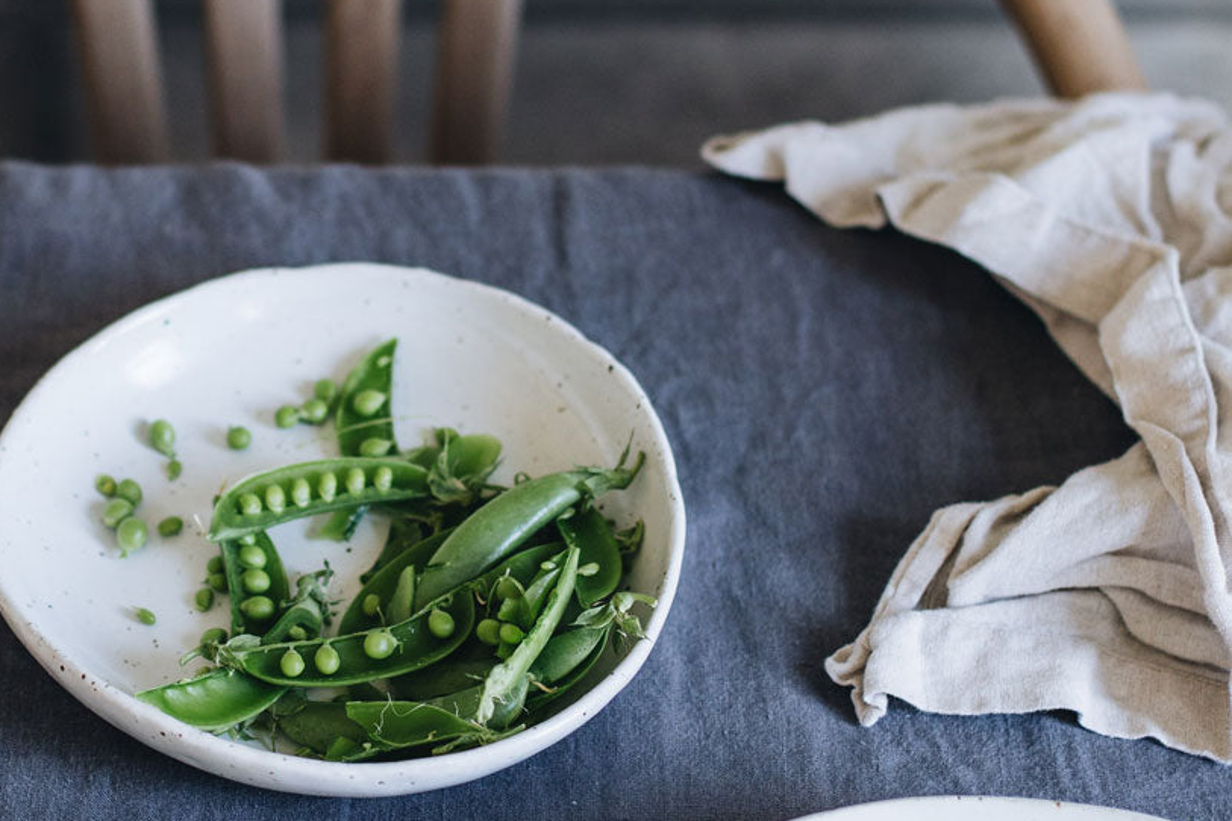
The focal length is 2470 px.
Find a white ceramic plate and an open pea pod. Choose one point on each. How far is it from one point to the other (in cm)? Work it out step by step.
White ceramic plate: pixel (249, 380), depth ≈ 77.6 cm
Open pea pod: pixel (364, 649), depth ≈ 68.2 cm
Gap in the image plane ≈ 8.0 cm
Depth gap = 77.6 − 68.2 = 9.4 cm
Straight-line distance = √(gap in the image plane² + depth gap²) = √(8.0² + 9.4²) = 12.3 cm
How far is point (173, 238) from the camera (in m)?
0.84
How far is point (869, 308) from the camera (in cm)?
81.4
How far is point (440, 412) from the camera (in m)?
0.77
